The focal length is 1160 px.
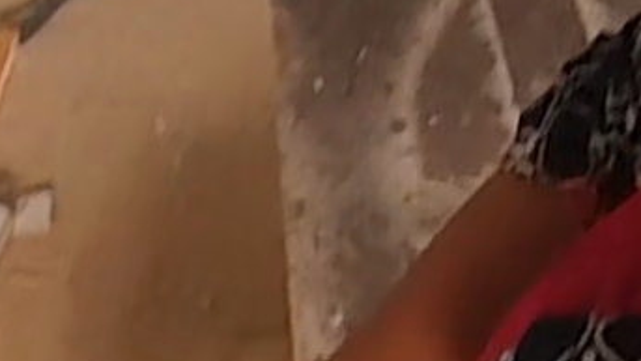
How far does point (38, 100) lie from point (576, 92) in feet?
1.025

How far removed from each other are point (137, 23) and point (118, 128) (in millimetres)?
73

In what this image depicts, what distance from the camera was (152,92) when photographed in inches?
24.76

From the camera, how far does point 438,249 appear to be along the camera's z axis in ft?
1.390

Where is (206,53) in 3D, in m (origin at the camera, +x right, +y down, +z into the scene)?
(-0.064, -0.071, 0.648)

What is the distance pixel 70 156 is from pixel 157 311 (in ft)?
0.356

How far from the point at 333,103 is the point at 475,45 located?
21.5 cm

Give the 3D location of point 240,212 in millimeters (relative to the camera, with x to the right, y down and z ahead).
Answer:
(-41, 16, 590)

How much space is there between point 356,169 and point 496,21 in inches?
11.99

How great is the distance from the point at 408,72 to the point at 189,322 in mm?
1144

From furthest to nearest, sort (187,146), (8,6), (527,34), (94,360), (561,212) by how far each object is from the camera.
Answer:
(527,34) → (8,6) → (187,146) → (94,360) → (561,212)

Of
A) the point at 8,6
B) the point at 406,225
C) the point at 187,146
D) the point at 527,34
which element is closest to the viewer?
the point at 187,146

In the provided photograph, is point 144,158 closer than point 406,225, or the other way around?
point 144,158

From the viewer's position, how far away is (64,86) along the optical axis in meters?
0.628

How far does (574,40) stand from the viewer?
1.723 meters

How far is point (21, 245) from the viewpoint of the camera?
1.875ft

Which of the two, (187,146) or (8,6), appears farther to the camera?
(8,6)

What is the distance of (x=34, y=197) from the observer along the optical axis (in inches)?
22.87

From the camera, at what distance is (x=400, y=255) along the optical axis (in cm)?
148.3

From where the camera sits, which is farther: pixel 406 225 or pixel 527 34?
pixel 527 34

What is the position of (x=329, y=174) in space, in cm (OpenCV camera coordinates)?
(1.2, -0.7, 160.8)

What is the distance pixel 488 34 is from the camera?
5.515ft

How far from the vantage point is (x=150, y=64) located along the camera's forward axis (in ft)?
2.096
